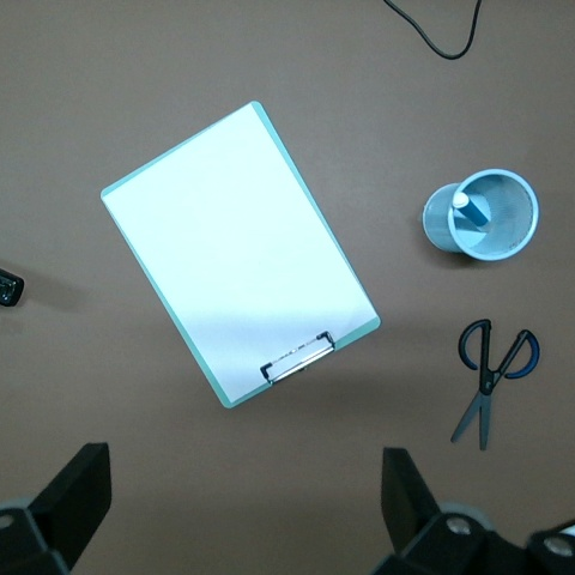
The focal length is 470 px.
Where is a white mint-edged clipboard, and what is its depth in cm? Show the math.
Location: (225, 230)
Endpoints: (178, 146), (304, 367)
Size in the image = sqrt((304 - 178)**2 + (367 - 146)**2) = 254 px
Real size ~ 30.5 cm
Depth = focal length * real size / size in the image = 470 * 30.5 / 254 = 56.4 cm
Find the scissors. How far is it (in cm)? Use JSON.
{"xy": [489, 376], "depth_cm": 56.2}
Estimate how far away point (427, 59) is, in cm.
53.6
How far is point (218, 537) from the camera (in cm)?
59.7
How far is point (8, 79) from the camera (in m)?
0.551
